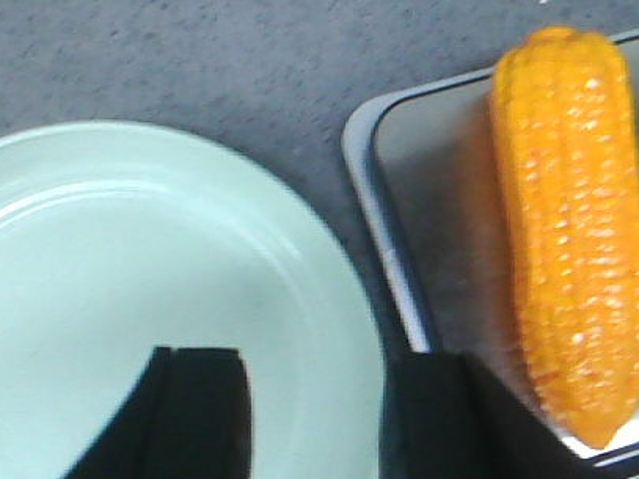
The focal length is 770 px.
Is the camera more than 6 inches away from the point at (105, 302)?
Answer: Yes
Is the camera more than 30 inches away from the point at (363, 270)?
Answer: No
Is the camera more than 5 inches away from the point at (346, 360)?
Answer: Yes
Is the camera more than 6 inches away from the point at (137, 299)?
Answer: Yes
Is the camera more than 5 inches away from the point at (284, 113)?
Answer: Yes
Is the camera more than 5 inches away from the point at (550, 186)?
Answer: Yes
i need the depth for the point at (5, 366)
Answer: 11.4 inches
